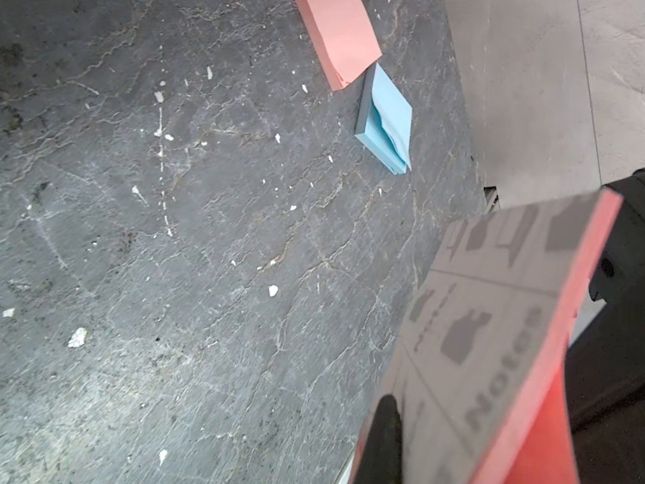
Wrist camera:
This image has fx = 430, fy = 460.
Question: The spot at column 398, row 107 — depth? Answer in m. Format: JSON
Answer: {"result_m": 0.420}

Question: From this vantage point, how far off is the spot at column 268, row 81? Answer in m. Format: JSON
Answer: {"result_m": 0.296}

Question: Between the spot at column 398, row 107 and the spot at column 479, row 92, how far is it? Answer in m. Format: JSON
Answer: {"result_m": 0.314}

Question: Estimate depth: the spot at column 102, row 44. Answer in m. Format: JSON
Answer: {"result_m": 0.216}

